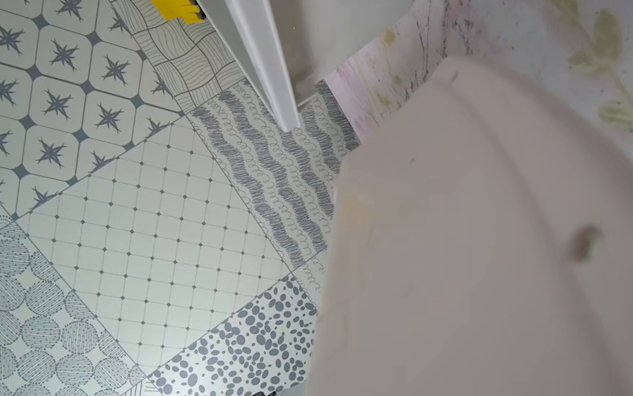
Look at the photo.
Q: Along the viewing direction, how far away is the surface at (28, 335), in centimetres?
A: about 73.2 centimetres
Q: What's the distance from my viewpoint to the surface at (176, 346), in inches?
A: about 30.1 inches
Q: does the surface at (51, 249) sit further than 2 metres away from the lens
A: nope
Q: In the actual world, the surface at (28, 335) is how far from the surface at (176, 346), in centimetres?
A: about 24.7 centimetres
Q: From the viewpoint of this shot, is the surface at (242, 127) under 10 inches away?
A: nope
